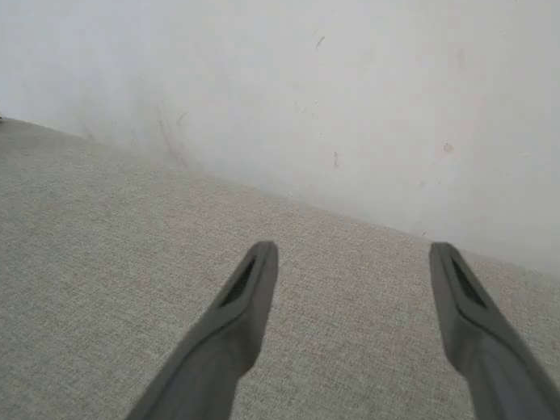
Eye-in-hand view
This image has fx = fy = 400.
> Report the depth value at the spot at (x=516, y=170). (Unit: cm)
34.2 cm.
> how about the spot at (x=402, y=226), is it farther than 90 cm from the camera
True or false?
False.
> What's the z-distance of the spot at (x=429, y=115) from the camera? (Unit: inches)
14.4 in.
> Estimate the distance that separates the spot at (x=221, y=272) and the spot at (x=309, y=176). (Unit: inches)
9.6 in.
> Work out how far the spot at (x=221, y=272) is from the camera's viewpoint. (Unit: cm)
26.4 cm.
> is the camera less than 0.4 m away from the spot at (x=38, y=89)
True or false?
False.
